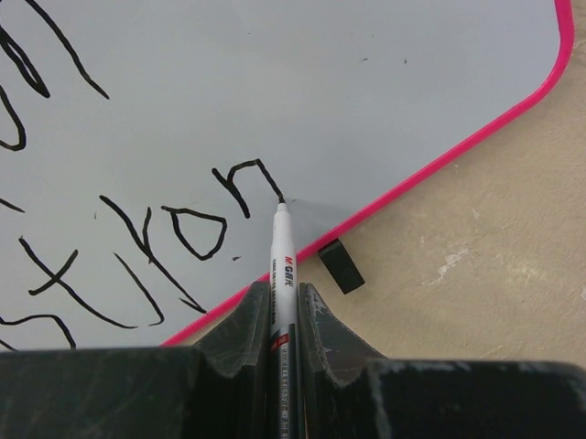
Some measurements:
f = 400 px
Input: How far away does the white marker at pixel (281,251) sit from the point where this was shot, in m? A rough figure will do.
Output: Approx. 0.15 m.
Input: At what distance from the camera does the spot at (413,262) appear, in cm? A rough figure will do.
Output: Approx. 22 cm.
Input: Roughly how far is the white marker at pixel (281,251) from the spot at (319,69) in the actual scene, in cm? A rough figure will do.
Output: Approx. 7 cm.
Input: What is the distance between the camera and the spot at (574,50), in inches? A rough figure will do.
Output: Approx. 8 in.
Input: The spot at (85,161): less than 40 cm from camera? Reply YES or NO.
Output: YES.
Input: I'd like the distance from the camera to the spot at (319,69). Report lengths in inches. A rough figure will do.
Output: Approx. 6 in.
